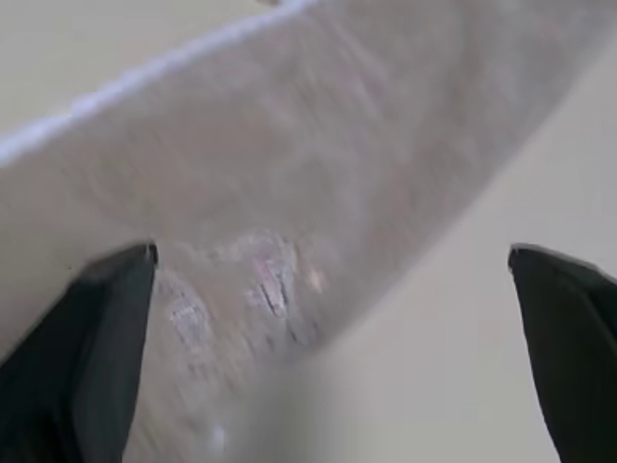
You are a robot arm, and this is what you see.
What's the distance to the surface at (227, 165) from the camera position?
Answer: In this image, the depth of the surface at (227, 165) is roughly 20.8 centimetres.
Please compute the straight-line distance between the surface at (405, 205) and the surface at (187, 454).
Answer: A straight line from the surface at (405, 205) to the surface at (187, 454) would be 11.6 centimetres long.
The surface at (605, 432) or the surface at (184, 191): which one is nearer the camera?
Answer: Of the surface at (605, 432) and the surface at (184, 191), the lower depth value goes to the surface at (605, 432).
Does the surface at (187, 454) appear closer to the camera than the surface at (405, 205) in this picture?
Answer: yep
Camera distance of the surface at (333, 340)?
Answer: The z-distance from the camera to the surface at (333, 340) is 19.5 centimetres.
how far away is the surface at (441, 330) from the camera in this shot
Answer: The distance from the camera to the surface at (441, 330) comes out to 21.1 centimetres.
